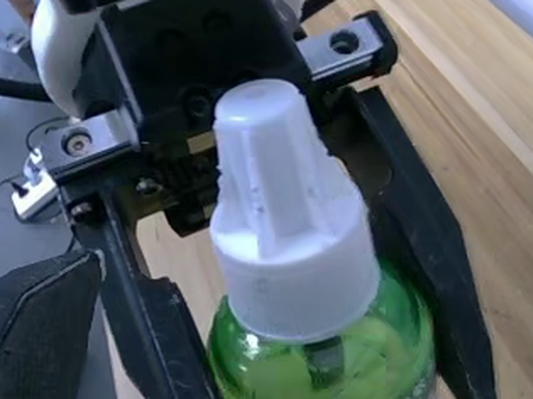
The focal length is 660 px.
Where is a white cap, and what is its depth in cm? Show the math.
Position in the image: (290, 234)
Edge pixels: (250, 84), (320, 338)
Span in pixels = √((320 - 250)² + (338 - 84)²) = 263 px
Physical span ≈ 4.2 cm
Depth = focal length · physical span / span in pixels = 660 · 4.2 / 263 = 10.5 cm
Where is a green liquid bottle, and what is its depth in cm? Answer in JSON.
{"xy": [320, 333], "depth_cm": 10.8}
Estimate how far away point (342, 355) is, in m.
0.11
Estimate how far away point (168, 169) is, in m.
0.14
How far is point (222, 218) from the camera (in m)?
0.10
